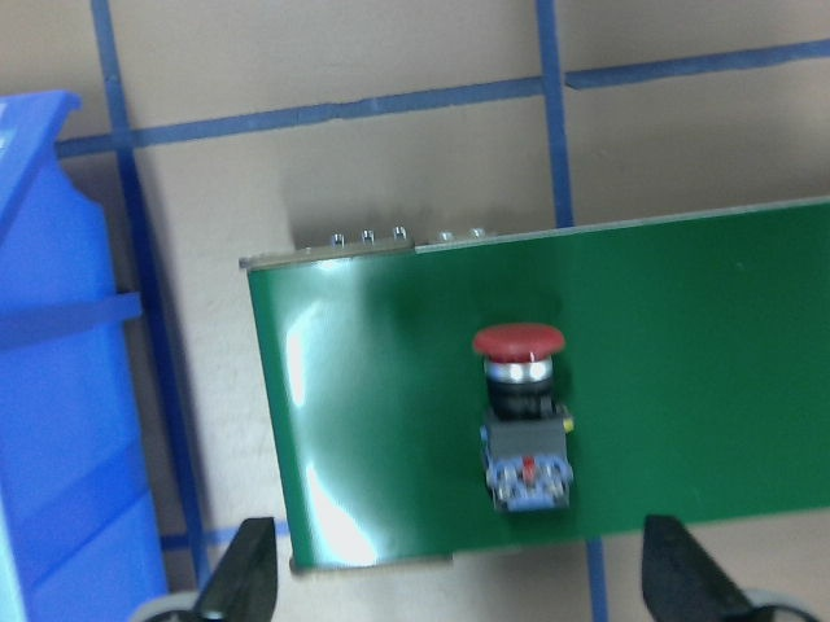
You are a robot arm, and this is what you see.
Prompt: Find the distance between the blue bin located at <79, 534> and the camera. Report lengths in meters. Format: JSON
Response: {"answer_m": 0.284}

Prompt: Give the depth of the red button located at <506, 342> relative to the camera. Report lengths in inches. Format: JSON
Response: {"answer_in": 10.6}

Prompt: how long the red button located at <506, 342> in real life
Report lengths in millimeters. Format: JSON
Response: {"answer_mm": 41}

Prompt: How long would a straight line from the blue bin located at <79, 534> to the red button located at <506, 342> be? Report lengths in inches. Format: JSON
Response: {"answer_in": 8.7}

